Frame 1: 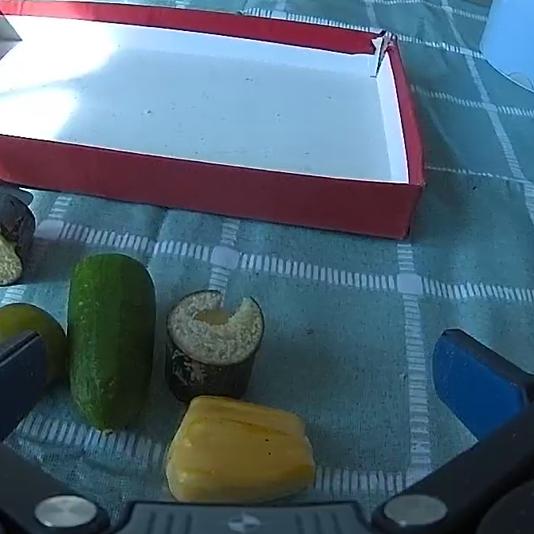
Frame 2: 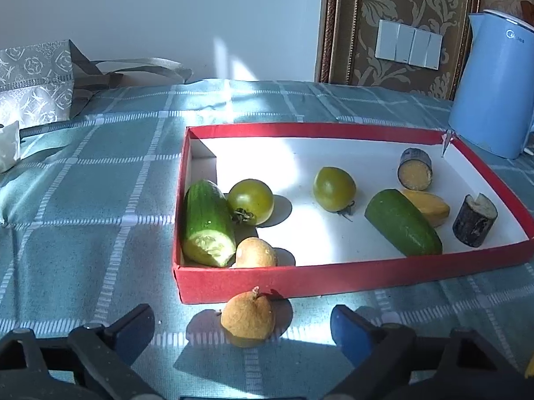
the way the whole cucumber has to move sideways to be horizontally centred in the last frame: left.
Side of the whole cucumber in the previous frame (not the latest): left.
